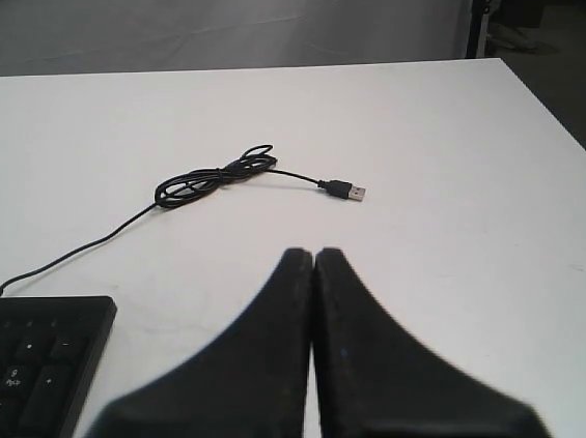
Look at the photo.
To aim at the keyboard at (38, 345), where should the TCP go, across and up or down? Tell me briefly. -> I'd say 148 mm to the left and 117 mm down.
Measured only along the gripper's pointing direction, how far away from the fingertips is the keyboard at (38, 345)? Tell me briefly. -> Something like 134 mm.
